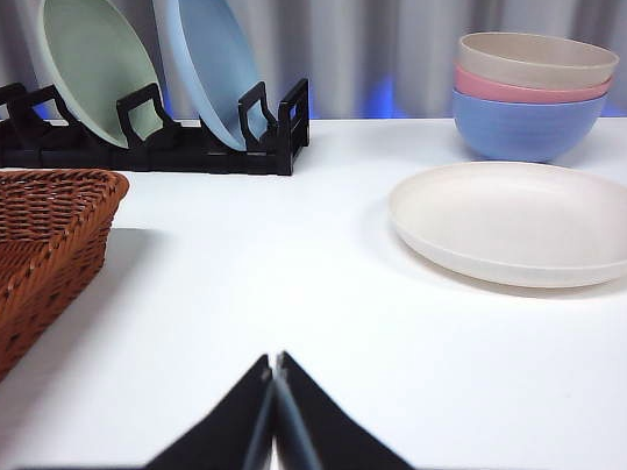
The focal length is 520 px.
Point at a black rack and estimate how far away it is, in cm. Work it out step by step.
Location: (22, 140)
Edge pixels: (135, 91), (136, 170)
Apparent size = sqrt((136 - 135)^2 + (170 - 91)^2) = 79 px
Physical size ≈ 9.3 cm
Depth = focal length * physical size / apparent size = 520 * 9.3 / 79 = 61.2 cm
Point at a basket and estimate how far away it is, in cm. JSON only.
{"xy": [29, 229], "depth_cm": 43.0}
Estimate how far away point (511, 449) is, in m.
0.248
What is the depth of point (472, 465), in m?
0.242
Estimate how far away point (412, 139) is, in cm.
66.2
